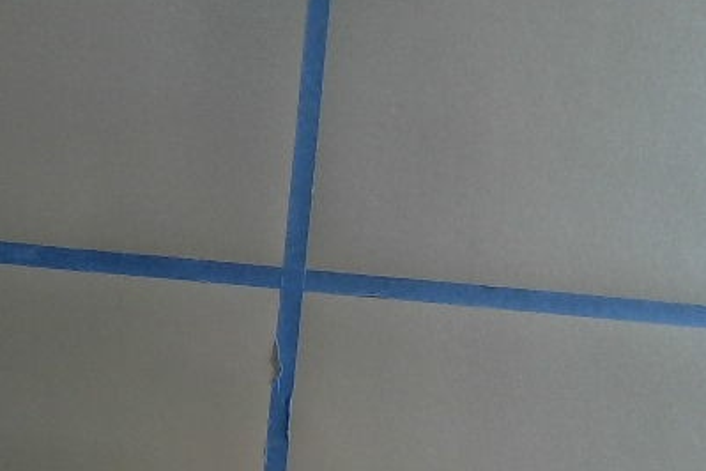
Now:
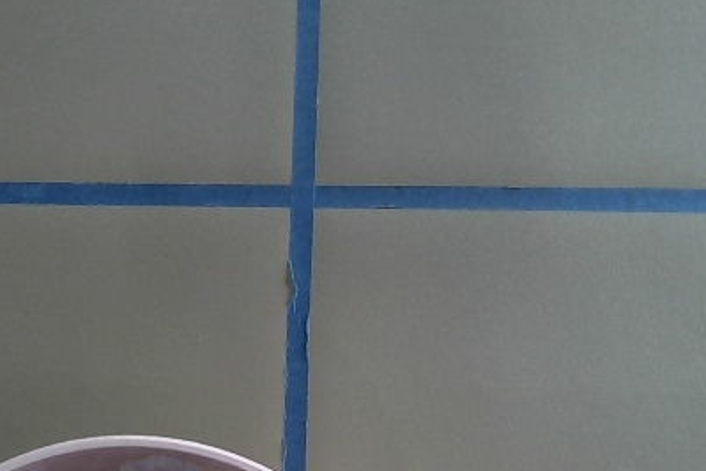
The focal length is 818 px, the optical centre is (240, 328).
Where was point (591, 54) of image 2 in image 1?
[570, 167]
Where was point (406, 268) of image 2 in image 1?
[387, 355]
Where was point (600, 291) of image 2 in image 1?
[566, 390]
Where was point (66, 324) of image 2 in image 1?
[50, 388]
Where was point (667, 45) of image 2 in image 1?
[639, 165]
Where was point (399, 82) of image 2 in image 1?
[391, 177]
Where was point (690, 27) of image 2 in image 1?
[660, 150]
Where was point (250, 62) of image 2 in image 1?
[250, 145]
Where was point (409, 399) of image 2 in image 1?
out of view
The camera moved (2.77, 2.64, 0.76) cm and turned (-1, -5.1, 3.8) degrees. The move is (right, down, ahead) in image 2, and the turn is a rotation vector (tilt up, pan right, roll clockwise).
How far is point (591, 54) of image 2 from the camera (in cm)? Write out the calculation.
Match in image 1: (570, 167)
Lens distortion: small
Without the rotation = (570, 167) rotated by (1, 5.1, -3.8) degrees = (647, 120)
Disparity in y = 120 − 54 = 66 px
Pixels from centre = 120 − 328 = -208 px
Depth = (focal length × move down − pixels from centre × move ahead) / disparity = (818 × 2.64 − (-208) × 0.76) / 66 = (2159.52 − (-158.08)) / 66 = 2317.6 / 66 = 35.1 cm
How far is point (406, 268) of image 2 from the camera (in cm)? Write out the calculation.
Match in image 1: (387, 355)
Lens distortion: small
Without the rotation = (387, 355) rotated by (1, 5.1, -3.8) degrees = (465, 329)
Disparity in y = 329 − 268 = 61 px
Pixels from centre = 329 − 328 = 1 px
Depth = (focal length × move down − pixels from centre × move ahead) / disparity = (818 × 2.64 − 1 × 0.76) / 61 = (2159.52 − 0.76) / 61 = 2158.76 / 61 = 35.4 cm
